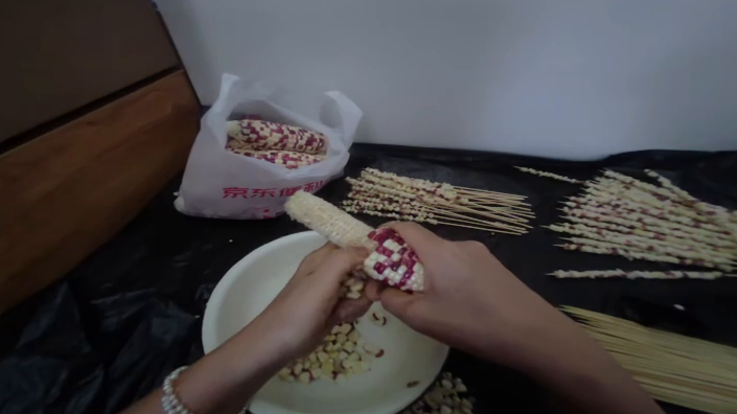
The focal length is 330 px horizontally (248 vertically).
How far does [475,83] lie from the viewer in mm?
522

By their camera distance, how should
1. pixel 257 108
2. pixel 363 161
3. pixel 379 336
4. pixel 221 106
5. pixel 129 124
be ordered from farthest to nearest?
pixel 363 161 > pixel 257 108 > pixel 129 124 > pixel 379 336 > pixel 221 106

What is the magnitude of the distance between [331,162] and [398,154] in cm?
22.7

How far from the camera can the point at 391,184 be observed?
0.50m

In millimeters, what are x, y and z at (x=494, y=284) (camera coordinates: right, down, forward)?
(70, 57, 200)

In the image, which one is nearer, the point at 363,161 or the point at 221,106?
the point at 221,106

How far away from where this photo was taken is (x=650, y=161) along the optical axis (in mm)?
562

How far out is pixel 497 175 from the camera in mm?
562

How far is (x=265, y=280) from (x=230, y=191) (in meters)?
0.14

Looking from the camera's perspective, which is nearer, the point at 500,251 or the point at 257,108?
the point at 500,251

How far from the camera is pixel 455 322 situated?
0.19 metres

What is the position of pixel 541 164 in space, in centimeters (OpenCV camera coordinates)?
(29.3, -10.0, 58.9)

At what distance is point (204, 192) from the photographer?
37.9cm

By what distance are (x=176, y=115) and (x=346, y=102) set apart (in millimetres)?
301

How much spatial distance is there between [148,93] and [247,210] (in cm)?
27.9

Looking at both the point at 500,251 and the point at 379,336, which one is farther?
the point at 500,251

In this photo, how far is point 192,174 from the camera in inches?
14.87

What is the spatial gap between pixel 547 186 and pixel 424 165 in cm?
19.0

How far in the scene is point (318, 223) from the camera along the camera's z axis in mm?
261

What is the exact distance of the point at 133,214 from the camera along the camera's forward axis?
45.8 cm

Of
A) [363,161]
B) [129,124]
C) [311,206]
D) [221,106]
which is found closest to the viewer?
[311,206]

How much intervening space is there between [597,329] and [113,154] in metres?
0.61

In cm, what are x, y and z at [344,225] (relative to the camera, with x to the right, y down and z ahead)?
(-2.0, 1.9, 25.6)
